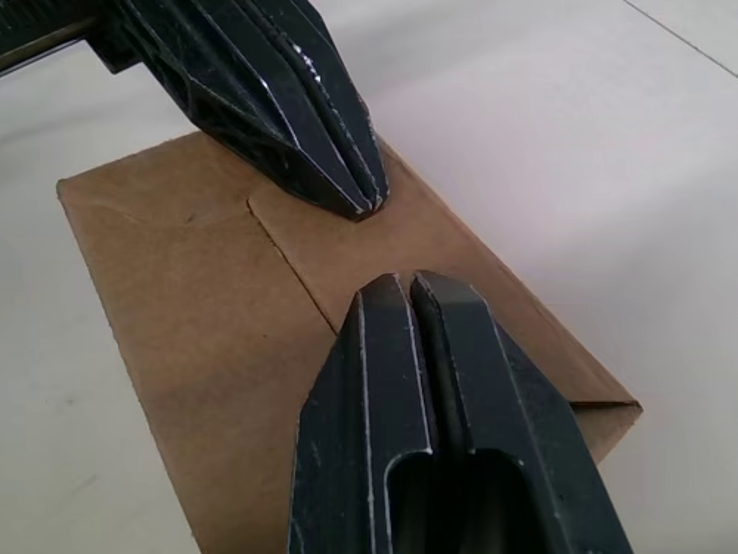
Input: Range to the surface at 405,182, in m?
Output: It's about 0.123 meters away.
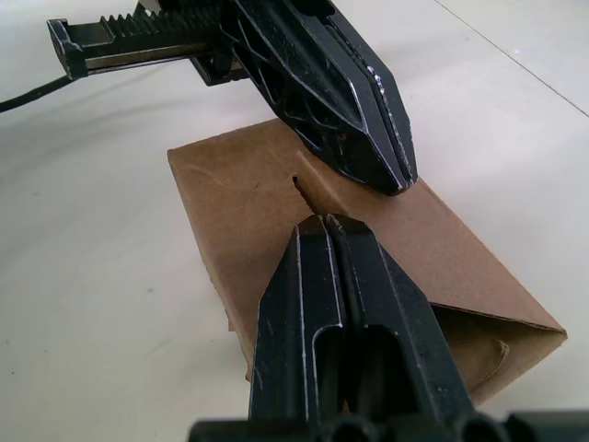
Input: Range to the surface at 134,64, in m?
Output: It's about 0.107 meters away.
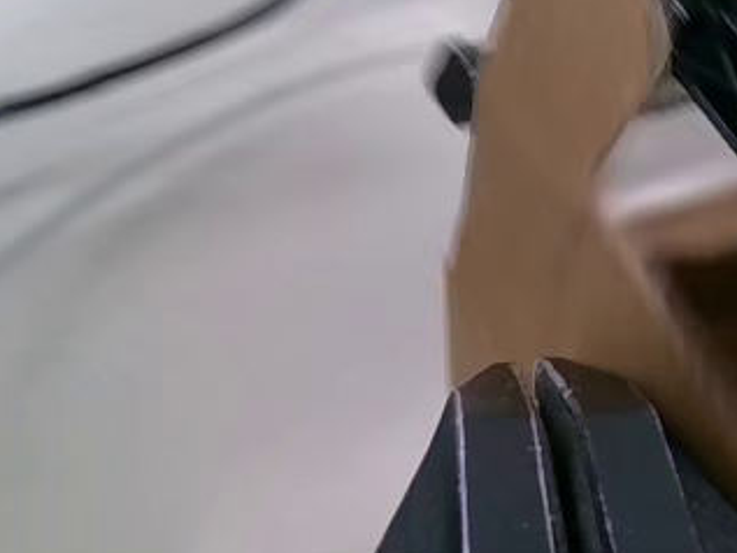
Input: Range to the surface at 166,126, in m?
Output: It's about 0.253 meters away.
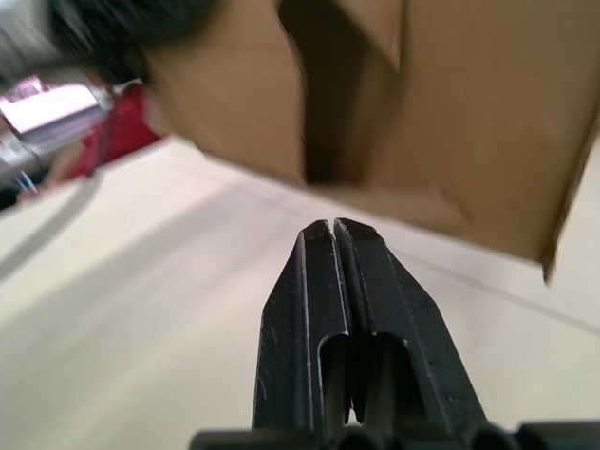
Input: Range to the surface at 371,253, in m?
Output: It's about 0.074 meters away.
